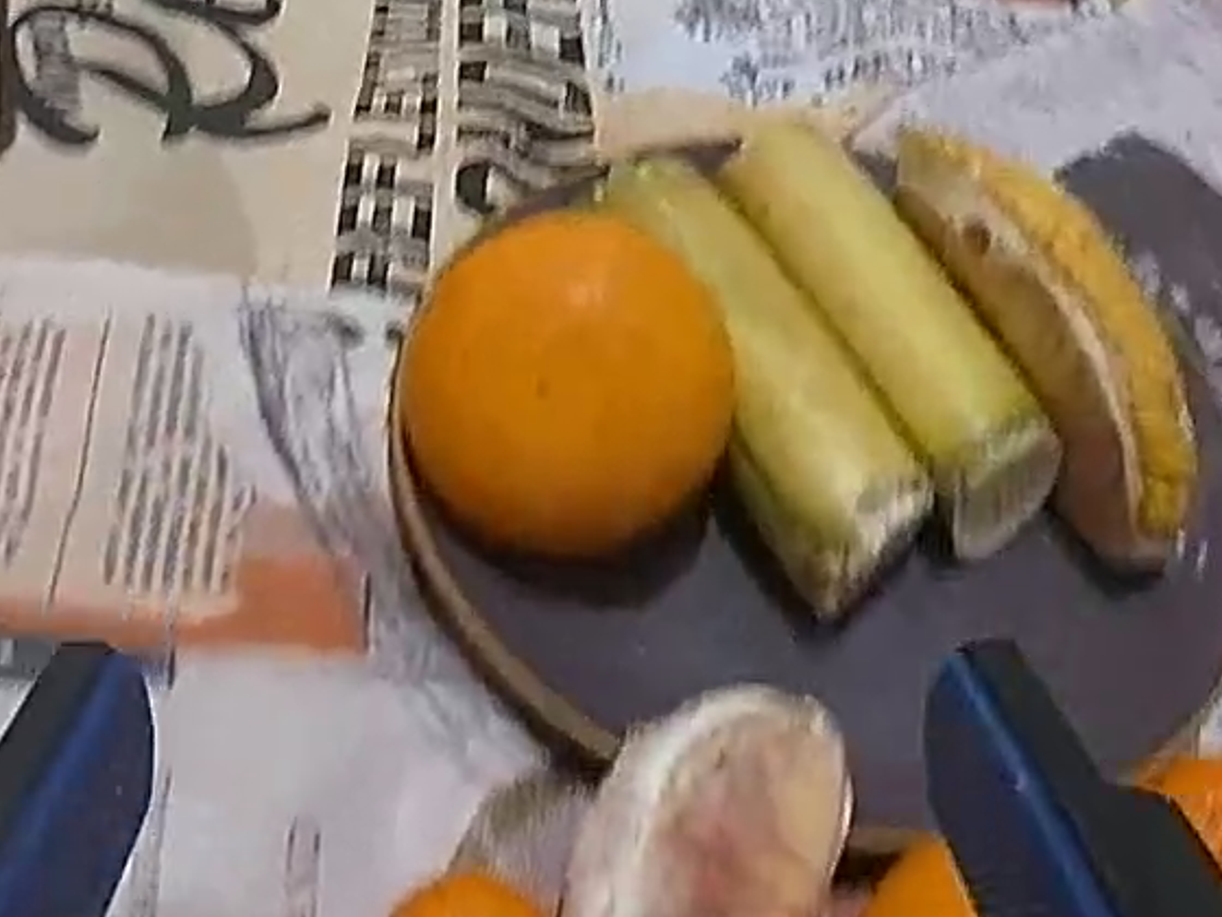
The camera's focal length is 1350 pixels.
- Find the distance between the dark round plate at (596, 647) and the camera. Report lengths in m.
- 0.253 m
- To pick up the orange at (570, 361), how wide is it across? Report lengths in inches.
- 2.5 in
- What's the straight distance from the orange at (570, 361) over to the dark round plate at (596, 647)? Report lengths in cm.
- 5.7 cm
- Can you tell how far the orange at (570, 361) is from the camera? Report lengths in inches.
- 9.5 in
